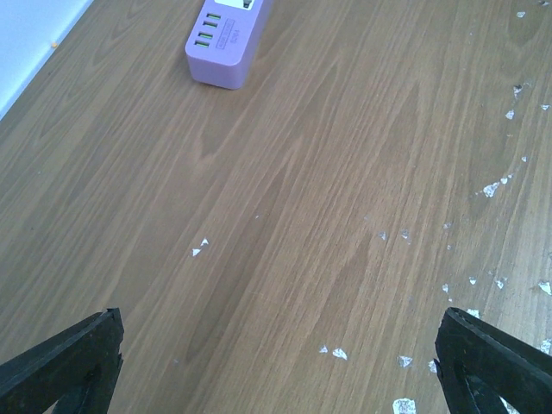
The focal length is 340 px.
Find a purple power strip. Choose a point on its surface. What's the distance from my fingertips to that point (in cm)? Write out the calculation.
Where the fingertips would meet: at (277, 332), depth ≈ 9.5 cm
Purple power strip: at (222, 40), depth ≈ 28.1 cm
Forward = object depth - fingertip depth = 28.1 - 9.5 = 18.6 cm
Right of the fingertips ≈ -4.4 cm
Down from the fingertips ≈ -17.6 cm
Straight-line distance = √(forward² + right² + down²) = √(18.6² + (-4.4)² + (-17.6)²) = 26.0 cm
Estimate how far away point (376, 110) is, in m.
0.274
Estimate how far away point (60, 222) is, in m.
0.282
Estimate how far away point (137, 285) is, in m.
0.252
